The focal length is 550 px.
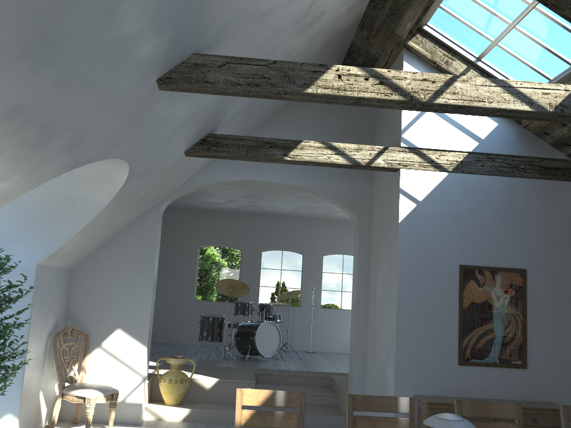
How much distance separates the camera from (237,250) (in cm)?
1225

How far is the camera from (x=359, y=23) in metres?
6.33

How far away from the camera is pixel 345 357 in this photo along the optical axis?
11.1m

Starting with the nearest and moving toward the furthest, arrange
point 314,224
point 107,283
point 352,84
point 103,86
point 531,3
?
point 103,86 → point 352,84 → point 531,3 → point 107,283 → point 314,224

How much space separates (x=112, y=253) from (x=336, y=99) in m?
4.01

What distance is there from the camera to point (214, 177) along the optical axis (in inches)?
280

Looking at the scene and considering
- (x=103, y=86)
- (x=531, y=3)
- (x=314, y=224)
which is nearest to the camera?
(x=103, y=86)

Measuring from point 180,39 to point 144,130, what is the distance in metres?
1.12

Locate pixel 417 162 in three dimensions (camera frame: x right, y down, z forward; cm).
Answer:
(146, -57, 606)

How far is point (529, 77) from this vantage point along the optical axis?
19.3 feet

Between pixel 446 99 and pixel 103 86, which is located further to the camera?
pixel 446 99

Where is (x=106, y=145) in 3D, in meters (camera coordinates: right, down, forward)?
(-1.41, -0.54, 4.28)

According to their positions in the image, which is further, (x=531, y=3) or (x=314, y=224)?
(x=314, y=224)

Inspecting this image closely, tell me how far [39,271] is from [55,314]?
80cm

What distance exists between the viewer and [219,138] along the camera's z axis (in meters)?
5.91

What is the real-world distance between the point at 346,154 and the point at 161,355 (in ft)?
17.6

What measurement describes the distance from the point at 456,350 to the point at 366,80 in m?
3.20

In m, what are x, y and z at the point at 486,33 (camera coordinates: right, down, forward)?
(2.06, -1.86, 5.67)

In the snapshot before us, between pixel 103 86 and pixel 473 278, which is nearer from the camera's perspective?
pixel 103 86

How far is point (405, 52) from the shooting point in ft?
20.4

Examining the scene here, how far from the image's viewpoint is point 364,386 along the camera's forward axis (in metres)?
6.88

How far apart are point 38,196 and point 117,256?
1.59m

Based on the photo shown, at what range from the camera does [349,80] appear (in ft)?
13.2
